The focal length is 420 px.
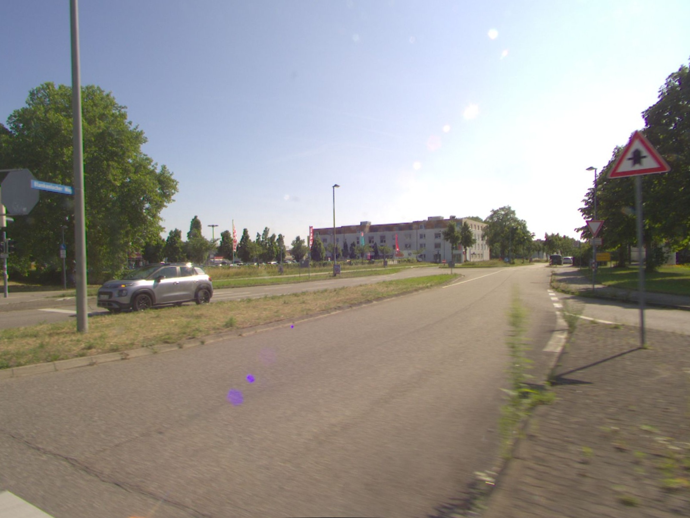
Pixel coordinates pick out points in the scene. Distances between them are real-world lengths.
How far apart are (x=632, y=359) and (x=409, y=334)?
13.0ft

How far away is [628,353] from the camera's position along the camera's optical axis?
691cm

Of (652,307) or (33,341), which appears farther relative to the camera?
(652,307)

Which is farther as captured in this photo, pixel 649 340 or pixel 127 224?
pixel 127 224

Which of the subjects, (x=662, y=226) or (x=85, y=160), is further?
(x=662, y=226)

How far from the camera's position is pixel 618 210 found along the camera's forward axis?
3303cm

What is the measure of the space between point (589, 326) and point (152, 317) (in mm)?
10695

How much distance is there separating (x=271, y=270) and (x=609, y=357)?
48919mm

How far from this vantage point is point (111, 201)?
32816 millimetres

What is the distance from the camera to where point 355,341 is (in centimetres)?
838

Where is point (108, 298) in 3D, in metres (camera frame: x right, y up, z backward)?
(-7.67, -1.23, -13.46)

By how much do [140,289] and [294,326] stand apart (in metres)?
6.45

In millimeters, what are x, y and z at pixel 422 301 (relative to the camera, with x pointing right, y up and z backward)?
(3077, -1610, -16977)

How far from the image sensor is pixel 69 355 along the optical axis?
661 centimetres

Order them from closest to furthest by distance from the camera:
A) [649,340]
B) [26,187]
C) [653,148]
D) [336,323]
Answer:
[653,148] < [649,340] < [26,187] < [336,323]

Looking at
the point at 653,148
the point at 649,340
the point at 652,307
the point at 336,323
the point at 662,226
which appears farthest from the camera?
the point at 662,226

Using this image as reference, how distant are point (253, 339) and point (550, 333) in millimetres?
6421

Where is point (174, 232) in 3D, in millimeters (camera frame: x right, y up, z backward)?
(-31716, 4674, -77982)

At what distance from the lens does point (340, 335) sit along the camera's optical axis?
9079 millimetres

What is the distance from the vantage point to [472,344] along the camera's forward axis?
821 cm

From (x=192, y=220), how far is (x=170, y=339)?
71.8m

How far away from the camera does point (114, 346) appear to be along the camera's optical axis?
23.3ft

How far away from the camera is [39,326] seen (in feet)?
31.5
